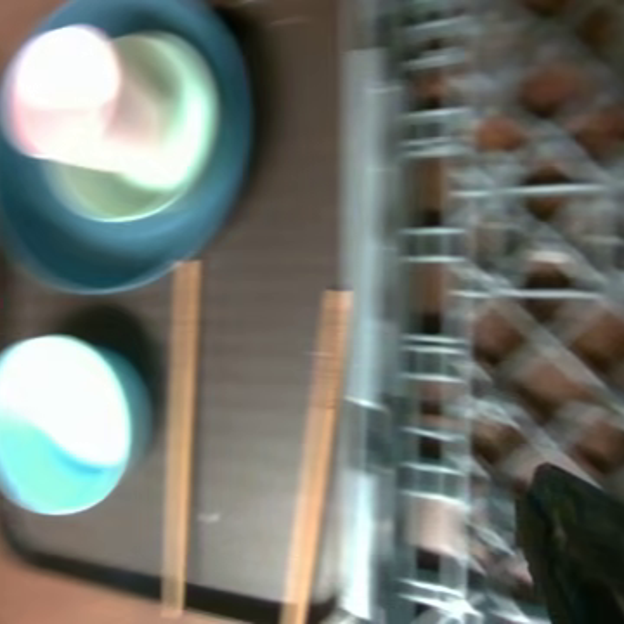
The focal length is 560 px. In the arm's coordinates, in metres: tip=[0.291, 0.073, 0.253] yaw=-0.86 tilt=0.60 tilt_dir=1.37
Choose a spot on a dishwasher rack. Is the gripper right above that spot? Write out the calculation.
Dishwasher rack: at (591, 129)
Spot straight below the gripper: (393, 393)
Gap right in the picture ~ 0.095 m
Gap up in the picture ~ 0.136 m
Picture right, in the arm's axes = (cos(yaw), sin(yaw)) = (cos(-0.86), sin(-0.86)) = (0.652, -0.758)
Picture up, in the arm's axes = (-sin(yaw), cos(yaw)) = (0.758, 0.652)
Move = gap right * picture right + gap up * picture up = 0.095 * (0.652, -0.758) + 0.136 * (0.758, 0.652) = (0.165, 0.017) m
Target = tip + move = (0.291, 0.073) + (0.165, 0.017) = (0.456, 0.090) m
Distance to move = sqrt(0.165**2 + 0.017**2) = 0.166 m
Lined up (within 0.02 m)? 0.166 >= 0.02, so no
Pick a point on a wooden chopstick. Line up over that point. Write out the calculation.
Wooden chopstick: at (330, 363)
Spot straight below the gripper: (393, 393)
Gap right in the picture ~ -0.047 m
Gap up in the picture ~ 0.010 m
Picture right, in the arm's axes = (cos(yaw), sin(yaw)) = (cos(-0.86), sin(-0.86)) = (0.652, -0.758)
Picture up, in the arm's axes = (-sin(yaw), cos(yaw)) = (0.758, 0.652)
Move = gap right * picture right + gap up * picture up = -0.047 * (0.652, -0.758) + 0.010 * (0.758, 0.652) = (-0.023, 0.042) m
Target = tip + move = (0.291, 0.073) + (-0.023, 0.042) = (0.268, 0.115) m
Distance to move = sqrt((-0.023)**2 + 0.042**2) = 0.048 m
Lined up before moving (within 0.02 m)? 0.048 >= 0.02, so no
